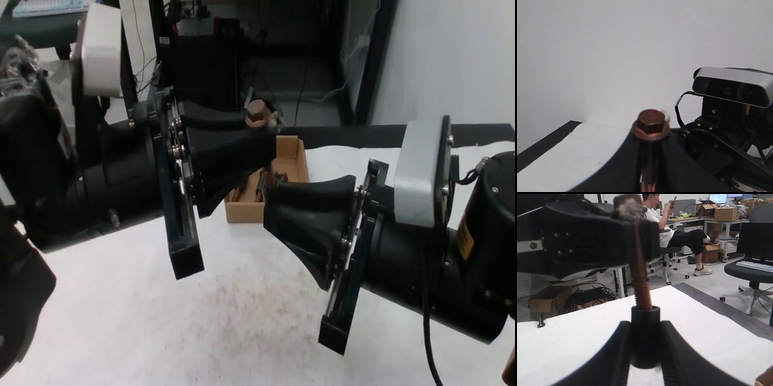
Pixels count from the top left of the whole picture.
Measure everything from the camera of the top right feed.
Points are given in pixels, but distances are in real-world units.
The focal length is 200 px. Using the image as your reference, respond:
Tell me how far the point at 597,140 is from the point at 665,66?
358 mm

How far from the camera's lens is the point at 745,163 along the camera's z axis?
17.6 centimetres

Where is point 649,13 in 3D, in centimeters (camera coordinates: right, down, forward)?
(1.0, -22.8, 61.4)

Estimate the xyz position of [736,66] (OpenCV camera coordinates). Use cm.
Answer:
(27.6, -6.3, 60.1)

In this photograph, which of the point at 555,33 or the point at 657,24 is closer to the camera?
the point at 657,24

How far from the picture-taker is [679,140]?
0.625ft

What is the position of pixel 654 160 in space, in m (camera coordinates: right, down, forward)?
(0.004, 0.036, 0.099)

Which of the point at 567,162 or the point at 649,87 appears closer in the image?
the point at 567,162

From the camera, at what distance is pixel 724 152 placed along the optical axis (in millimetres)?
177

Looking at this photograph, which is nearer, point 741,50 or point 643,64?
point 741,50

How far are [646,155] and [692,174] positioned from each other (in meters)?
0.03

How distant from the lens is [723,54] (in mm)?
598

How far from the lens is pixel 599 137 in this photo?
734mm

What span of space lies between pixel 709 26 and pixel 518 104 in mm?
880

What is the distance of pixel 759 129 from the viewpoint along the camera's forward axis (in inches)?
10.45

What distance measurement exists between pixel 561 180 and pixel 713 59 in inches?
21.60

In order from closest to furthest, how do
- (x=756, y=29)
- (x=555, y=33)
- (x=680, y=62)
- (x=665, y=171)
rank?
(x=665, y=171), (x=756, y=29), (x=680, y=62), (x=555, y=33)

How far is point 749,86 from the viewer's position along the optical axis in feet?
0.61

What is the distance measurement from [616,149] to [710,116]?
515 mm

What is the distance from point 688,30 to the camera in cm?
60.0

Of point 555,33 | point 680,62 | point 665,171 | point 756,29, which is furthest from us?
point 555,33

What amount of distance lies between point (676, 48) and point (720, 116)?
0.43 m

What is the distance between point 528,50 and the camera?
2.604 ft
